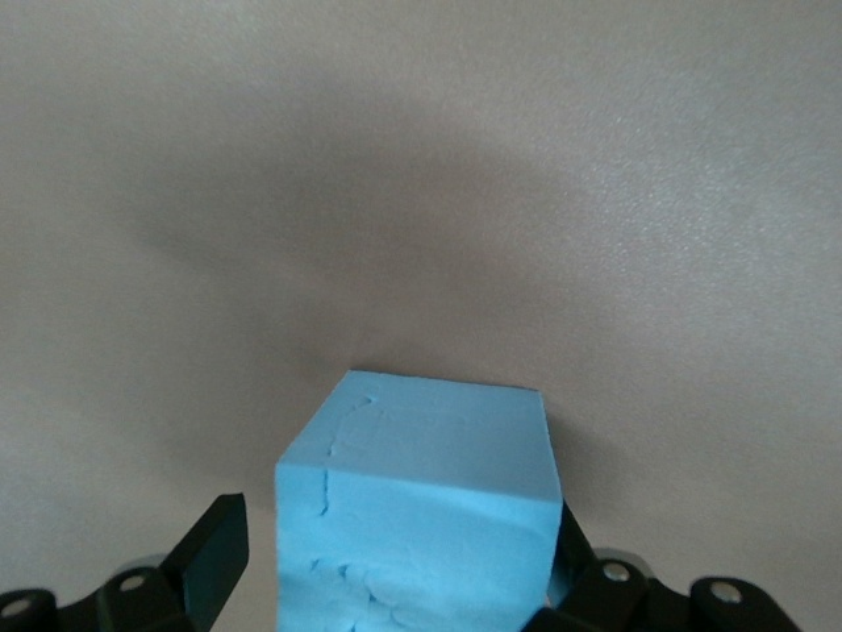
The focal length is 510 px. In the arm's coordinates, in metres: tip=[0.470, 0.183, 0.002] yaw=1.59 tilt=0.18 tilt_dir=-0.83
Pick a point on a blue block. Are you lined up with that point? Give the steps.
Blue block: pixel (419, 490)
Where the gripper would land: (394, 492)
Offset right in the image ≈ 0.017 m
Offset up in the image ≈ 0.038 m
Image right, in the arm's axes = (cos(yaw), sin(yaw)) = (cos(1.59), sin(1.59)) = (-0.019, 1.000)
Image up, in the arm's axes = (-sin(yaw), cos(yaw)) = (-1.000, -0.019)
Move = offset right * image right + offset up * image up = 0.017 * (-0.019, 1.000) + 0.038 * (-1.000, -0.019) = (-0.038, 0.016) m
Goal = tip + move = (0.470, 0.183) + (-0.038, 0.016) = (0.432, 0.199) m
Length of the move = sqrt((-0.038)^2 + 0.016^2) = 0.041 m
Lined up (within 0.02 m)? 0.041 >= 0.02, so no
